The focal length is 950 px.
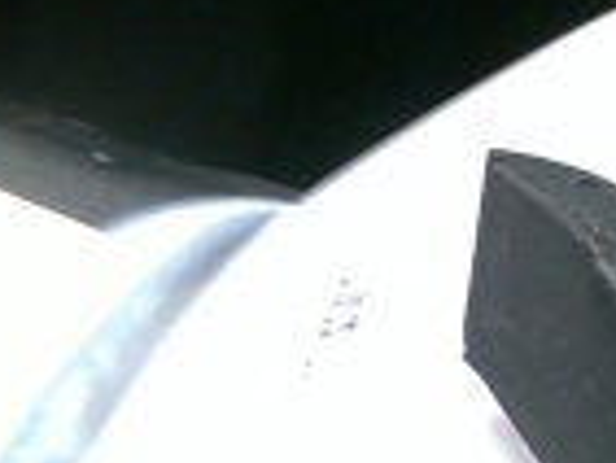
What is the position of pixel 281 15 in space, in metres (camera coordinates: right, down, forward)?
(-0.036, -0.281, 1.240)

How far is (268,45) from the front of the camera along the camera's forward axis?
4.189 ft

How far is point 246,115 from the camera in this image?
1.363 m

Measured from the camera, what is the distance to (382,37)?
1.223m

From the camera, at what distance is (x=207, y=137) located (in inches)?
55.42

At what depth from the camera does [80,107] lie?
1437 millimetres

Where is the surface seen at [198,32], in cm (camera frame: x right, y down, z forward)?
(-15.0, -27.3, 129.1)

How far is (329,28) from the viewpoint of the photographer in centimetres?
123.4

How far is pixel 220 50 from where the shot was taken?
4.263ft

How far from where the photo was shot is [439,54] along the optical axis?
1.217 m

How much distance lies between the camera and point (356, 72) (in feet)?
4.169
